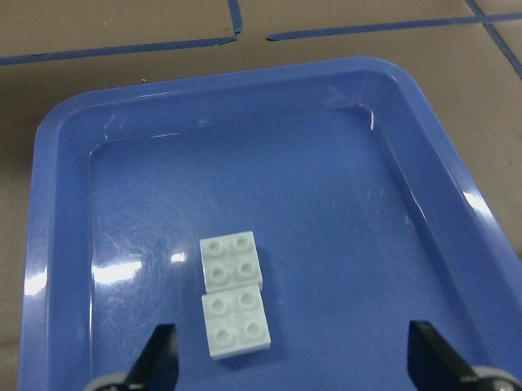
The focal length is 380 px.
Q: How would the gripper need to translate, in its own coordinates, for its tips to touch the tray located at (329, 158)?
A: Right 3.7 cm / up 7.1 cm / forward 12.9 cm
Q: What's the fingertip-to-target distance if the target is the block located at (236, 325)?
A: 4.9 cm
